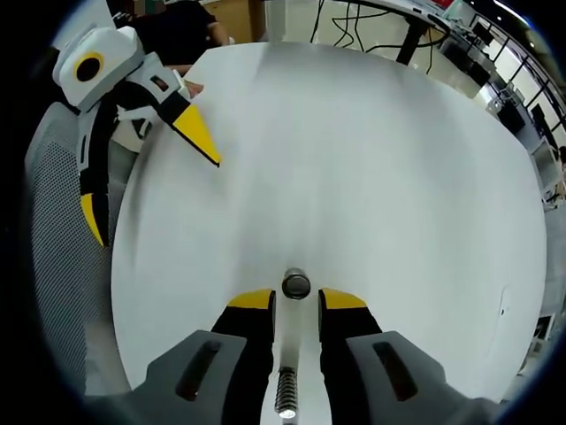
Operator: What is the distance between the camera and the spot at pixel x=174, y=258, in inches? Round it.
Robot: approx. 6 in
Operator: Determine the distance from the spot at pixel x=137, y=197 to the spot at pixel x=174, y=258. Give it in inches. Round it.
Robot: approx. 4 in
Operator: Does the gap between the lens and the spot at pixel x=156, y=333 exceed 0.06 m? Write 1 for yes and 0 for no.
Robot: 1
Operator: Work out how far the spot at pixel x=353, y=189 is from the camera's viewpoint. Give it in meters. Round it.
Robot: approx. 0.16 m
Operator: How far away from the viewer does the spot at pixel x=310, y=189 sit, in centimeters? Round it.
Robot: approx. 16 cm
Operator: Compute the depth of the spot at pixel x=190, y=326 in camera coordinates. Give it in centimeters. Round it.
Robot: approx. 13 cm
